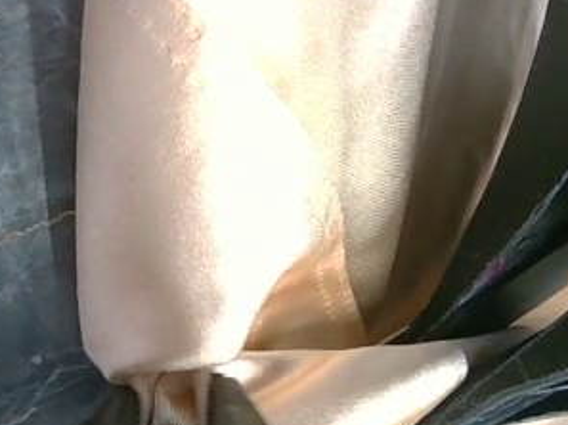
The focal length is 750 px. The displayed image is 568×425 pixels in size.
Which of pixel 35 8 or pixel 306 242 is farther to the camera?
pixel 306 242

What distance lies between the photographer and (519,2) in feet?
0.675

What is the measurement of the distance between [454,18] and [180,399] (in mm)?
116

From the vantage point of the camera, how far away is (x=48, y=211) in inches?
4.91

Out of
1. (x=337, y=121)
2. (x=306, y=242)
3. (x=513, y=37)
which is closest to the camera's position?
(x=306, y=242)

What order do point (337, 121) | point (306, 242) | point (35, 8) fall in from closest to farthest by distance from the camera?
point (35, 8)
point (306, 242)
point (337, 121)

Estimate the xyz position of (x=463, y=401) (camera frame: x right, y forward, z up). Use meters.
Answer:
(0.043, 0.184, -0.046)

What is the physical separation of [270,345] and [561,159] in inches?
2.82

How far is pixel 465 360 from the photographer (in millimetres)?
186

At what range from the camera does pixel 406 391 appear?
17.4cm

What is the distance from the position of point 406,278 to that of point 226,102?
10.1 cm

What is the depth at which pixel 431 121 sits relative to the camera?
199mm

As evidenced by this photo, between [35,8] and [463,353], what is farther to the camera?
[463,353]

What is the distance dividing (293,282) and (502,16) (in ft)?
0.291

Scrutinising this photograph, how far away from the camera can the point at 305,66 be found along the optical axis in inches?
6.32

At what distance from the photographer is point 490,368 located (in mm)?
183

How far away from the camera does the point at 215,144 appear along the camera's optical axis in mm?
121

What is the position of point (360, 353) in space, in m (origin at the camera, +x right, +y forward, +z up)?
(0.017, 0.176, -0.033)

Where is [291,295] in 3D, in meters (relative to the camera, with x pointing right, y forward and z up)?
(0.001, 0.173, -0.019)

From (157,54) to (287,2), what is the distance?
0.147ft

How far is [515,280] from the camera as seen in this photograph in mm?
193

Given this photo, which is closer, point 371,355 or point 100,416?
point 100,416
